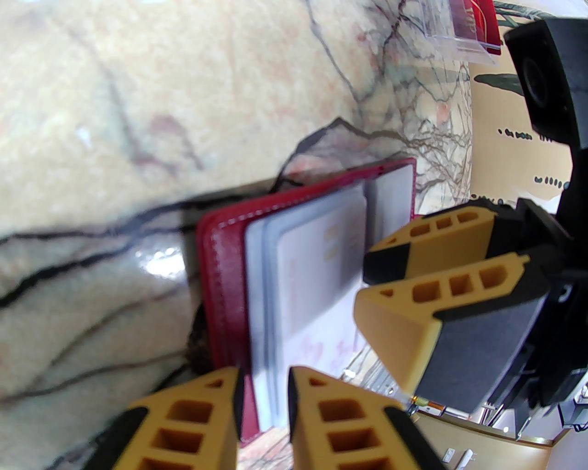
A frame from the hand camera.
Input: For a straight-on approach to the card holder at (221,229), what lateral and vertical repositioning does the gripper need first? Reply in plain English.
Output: To point right at the card holder at (221,229), I need to shift 0.5 cm to the left and 4.8 cm up.
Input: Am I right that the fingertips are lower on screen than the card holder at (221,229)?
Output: Yes.
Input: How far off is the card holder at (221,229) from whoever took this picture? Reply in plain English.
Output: In camera coordinates, the card holder at (221,229) has a depth of 7.3 cm.
